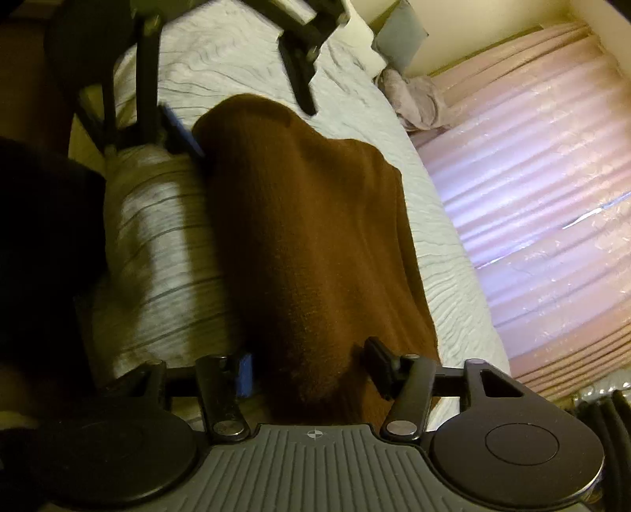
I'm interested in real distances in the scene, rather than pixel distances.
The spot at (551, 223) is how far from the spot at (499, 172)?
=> approx. 51.1 centimetres
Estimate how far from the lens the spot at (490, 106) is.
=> approx. 163.9 centimetres
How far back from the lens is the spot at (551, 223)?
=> approx. 149.7 centimetres
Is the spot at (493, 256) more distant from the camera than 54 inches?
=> yes
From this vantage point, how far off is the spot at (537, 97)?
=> approx. 142.2 centimetres
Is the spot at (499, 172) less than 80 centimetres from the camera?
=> no
